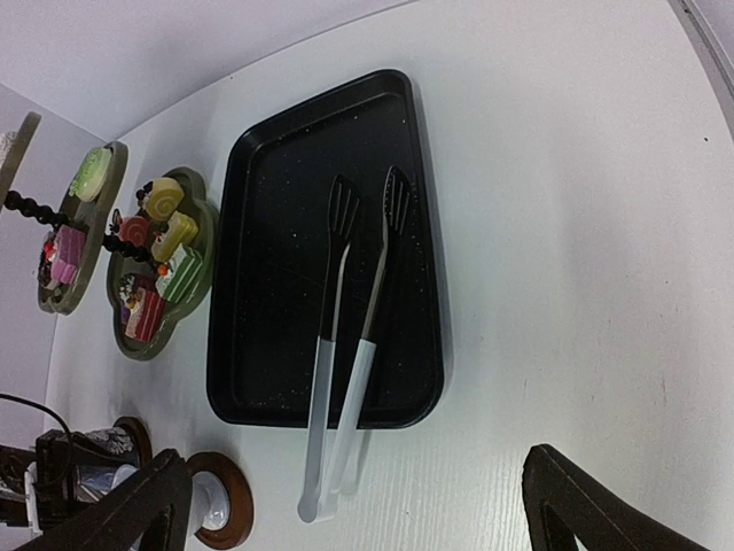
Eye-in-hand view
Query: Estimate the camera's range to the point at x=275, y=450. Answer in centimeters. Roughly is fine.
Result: 34
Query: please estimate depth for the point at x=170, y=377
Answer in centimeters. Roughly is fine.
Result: 44
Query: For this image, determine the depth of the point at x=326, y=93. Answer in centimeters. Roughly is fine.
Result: 41
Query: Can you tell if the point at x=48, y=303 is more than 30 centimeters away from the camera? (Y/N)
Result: Y.
